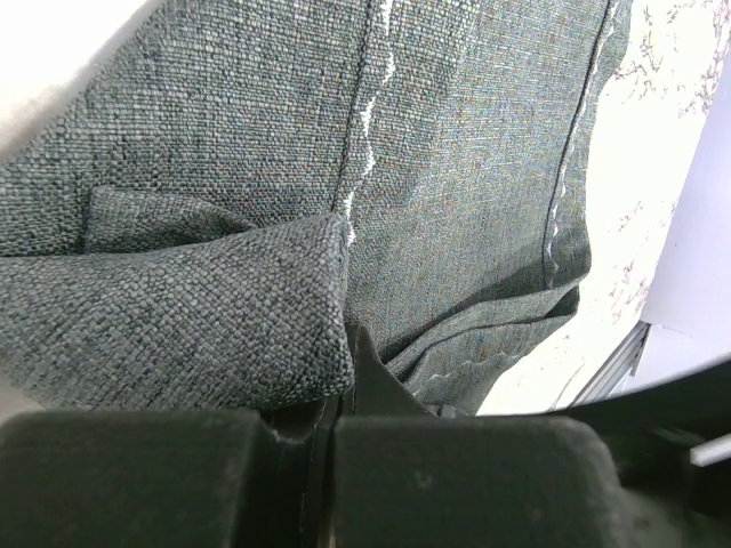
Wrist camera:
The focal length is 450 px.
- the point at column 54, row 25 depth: 7 centimetres.
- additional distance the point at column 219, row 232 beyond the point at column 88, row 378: 3 centimetres.
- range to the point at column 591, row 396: 54 centimetres.
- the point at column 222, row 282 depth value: 9 centimetres.
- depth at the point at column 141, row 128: 9 centimetres.
